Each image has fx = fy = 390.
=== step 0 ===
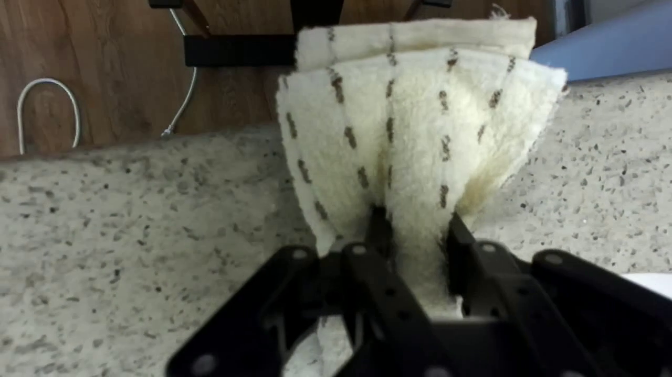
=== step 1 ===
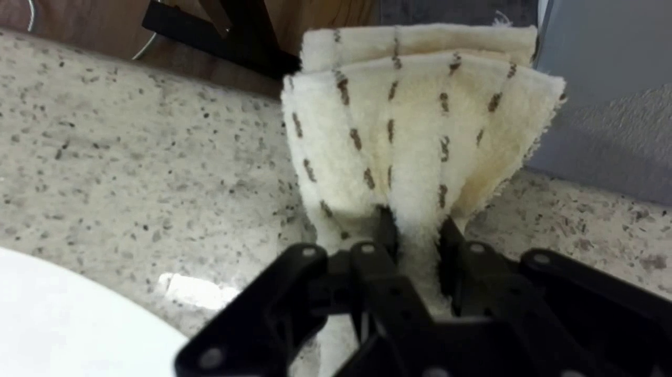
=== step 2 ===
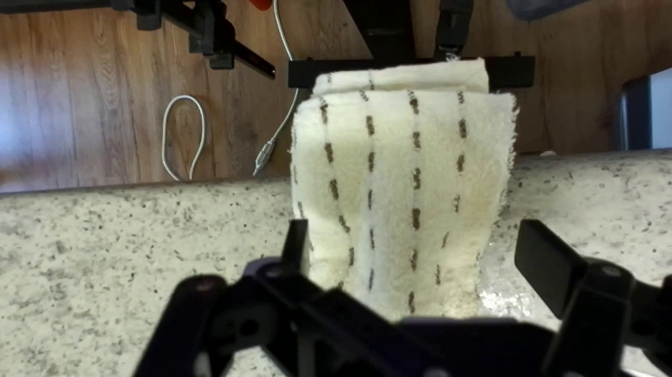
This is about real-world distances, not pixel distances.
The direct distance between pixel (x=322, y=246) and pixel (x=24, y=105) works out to 157.7 centimetres.
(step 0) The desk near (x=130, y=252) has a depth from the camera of 17.1 centimetres.
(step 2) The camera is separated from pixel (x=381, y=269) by 18.9 centimetres.
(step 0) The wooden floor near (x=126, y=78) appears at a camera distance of 99.3 centimetres.
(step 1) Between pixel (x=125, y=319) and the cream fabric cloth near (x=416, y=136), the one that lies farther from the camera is pixel (x=125, y=319).
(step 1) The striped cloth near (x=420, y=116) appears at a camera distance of 14.1 centimetres.
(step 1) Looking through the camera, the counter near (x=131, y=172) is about 17.6 centimetres away.
